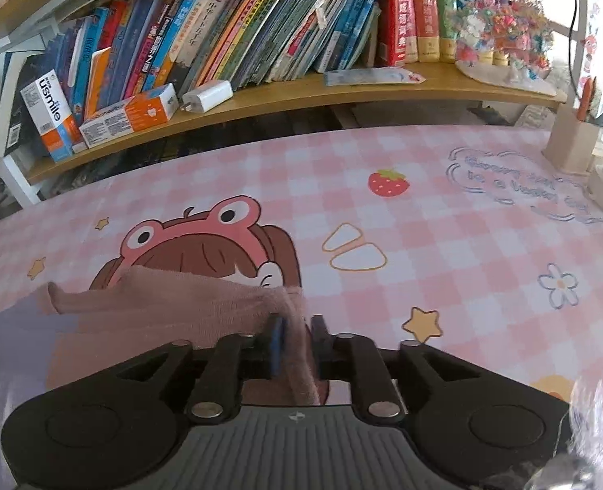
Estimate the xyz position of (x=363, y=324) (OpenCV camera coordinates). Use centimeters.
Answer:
(3.8, 4.8, 17.7)

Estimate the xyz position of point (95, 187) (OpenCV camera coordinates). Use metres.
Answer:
(-0.287, -0.082, 0.344)

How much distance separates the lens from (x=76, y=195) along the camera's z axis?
34.2 cm

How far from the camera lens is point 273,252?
223 millimetres

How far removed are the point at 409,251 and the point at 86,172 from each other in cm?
52.8

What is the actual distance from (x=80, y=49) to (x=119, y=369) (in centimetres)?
46.4

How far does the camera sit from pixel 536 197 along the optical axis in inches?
8.98

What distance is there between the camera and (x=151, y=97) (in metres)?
0.316

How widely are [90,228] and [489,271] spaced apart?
389mm

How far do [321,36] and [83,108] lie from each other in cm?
37.3

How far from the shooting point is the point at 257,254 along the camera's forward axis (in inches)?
8.83

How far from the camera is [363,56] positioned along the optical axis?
0.361 m

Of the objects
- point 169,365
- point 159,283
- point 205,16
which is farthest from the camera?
point 205,16

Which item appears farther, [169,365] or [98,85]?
[98,85]

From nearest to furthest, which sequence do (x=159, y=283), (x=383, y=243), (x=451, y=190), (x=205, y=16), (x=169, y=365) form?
(x=169, y=365) < (x=159, y=283) < (x=383, y=243) < (x=451, y=190) < (x=205, y=16)

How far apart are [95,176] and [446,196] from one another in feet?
1.710

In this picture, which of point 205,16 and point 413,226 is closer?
point 413,226

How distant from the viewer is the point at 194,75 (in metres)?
0.352

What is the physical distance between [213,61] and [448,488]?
44.0cm

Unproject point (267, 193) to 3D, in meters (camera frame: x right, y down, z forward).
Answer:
(-0.031, -0.046, 0.271)

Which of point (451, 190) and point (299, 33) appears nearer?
point (451, 190)

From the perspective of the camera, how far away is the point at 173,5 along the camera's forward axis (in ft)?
0.858

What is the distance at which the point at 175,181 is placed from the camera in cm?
31.0
